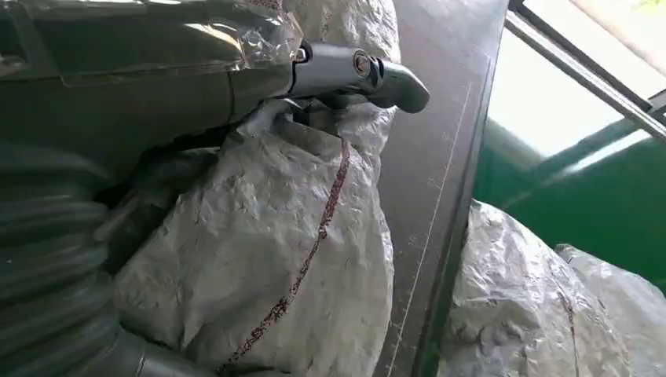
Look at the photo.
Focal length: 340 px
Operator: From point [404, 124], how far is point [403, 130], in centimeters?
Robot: 0.7 centimeters
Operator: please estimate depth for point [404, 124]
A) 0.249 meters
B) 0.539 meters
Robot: A
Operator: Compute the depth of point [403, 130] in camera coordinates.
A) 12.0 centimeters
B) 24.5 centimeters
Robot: B
